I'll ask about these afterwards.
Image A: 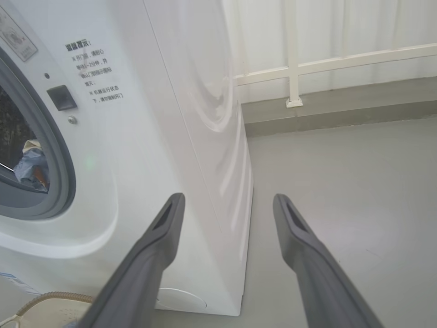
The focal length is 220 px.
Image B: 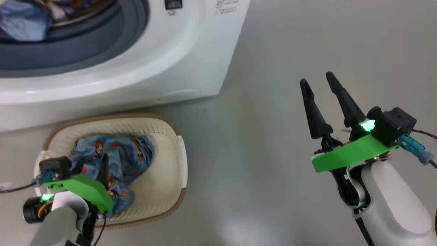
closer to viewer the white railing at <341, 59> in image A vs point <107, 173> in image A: point <107, 173> in image A
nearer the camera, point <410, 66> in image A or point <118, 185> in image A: point <118, 185> in image A
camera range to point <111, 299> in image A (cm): 5.8
